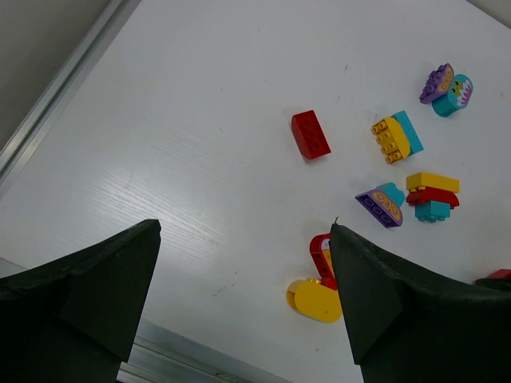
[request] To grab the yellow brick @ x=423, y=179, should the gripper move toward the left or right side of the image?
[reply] right
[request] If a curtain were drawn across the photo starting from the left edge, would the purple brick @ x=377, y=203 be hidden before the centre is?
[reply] no
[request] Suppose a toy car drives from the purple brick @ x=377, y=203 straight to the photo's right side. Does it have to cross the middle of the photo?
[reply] no
